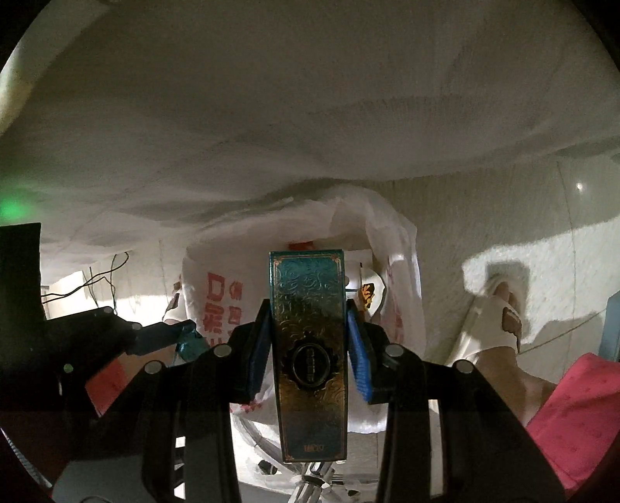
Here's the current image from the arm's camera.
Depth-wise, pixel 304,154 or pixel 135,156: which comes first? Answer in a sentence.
It's pixel 135,156.
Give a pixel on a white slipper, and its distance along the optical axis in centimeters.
500,313, 27 centimeters
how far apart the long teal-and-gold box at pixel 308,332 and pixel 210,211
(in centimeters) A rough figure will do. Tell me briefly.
Just about 15 centimeters.
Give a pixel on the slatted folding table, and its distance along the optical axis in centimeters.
This image doesn't seem to have a slatted folding table in it.
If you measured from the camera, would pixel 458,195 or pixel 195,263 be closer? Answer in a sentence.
Pixel 195,263 is in front.
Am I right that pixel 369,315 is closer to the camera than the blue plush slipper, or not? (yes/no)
I can't find the blue plush slipper in this picture.
